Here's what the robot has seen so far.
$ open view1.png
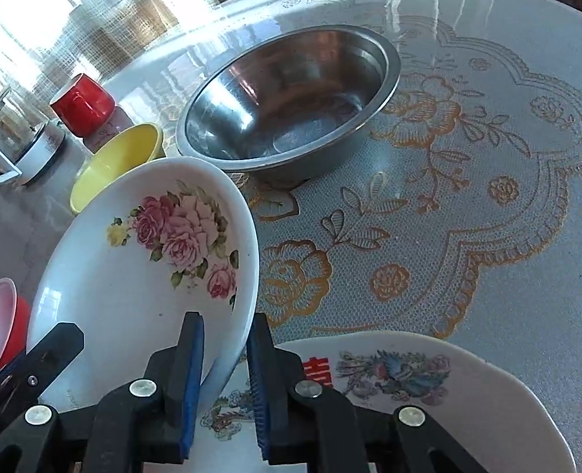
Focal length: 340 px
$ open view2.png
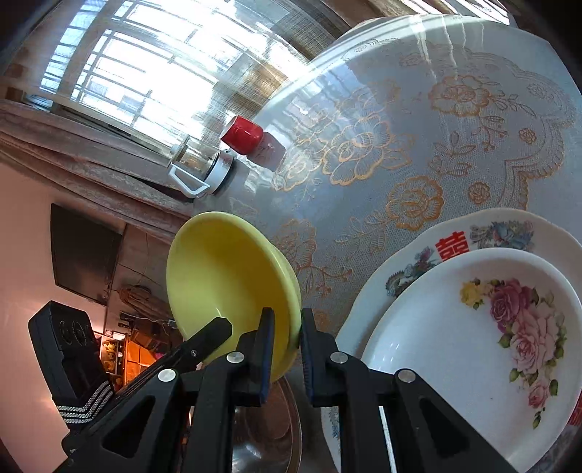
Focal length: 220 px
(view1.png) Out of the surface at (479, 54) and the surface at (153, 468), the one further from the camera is the surface at (479, 54).
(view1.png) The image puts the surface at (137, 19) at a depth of 75.2 cm.
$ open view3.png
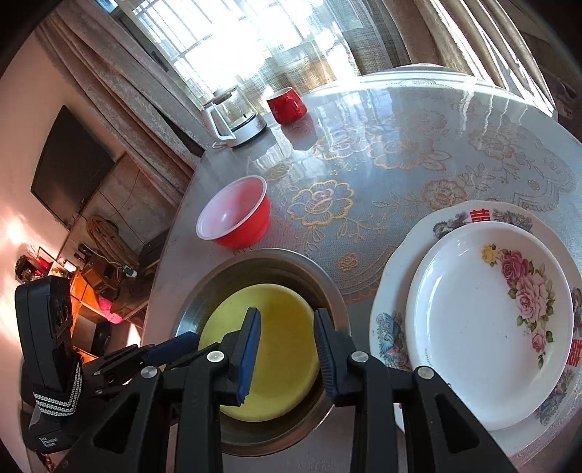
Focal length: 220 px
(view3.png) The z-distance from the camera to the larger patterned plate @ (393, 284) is 14.4 cm.
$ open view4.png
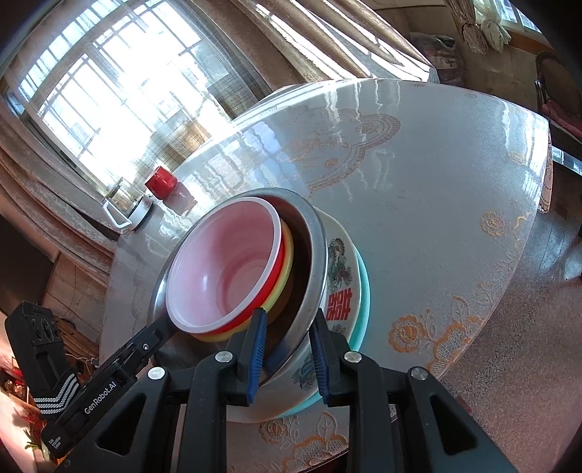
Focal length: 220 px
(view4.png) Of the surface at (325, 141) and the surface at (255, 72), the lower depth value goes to the surface at (325, 141).
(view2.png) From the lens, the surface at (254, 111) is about 87.2 cm away.
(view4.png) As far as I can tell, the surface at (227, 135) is 66.1 cm from the camera.
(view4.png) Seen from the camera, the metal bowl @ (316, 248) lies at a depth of 12.4 cm.
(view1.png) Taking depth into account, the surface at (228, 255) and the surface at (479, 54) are 29.2 cm apart.
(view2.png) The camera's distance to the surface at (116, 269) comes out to 136.9 cm.
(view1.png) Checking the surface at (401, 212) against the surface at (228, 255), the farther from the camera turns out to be the surface at (401, 212).
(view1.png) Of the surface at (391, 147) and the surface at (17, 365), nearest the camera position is the surface at (17, 365).
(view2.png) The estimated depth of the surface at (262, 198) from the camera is 37.7 cm.
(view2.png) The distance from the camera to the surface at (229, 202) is 49.0 cm.
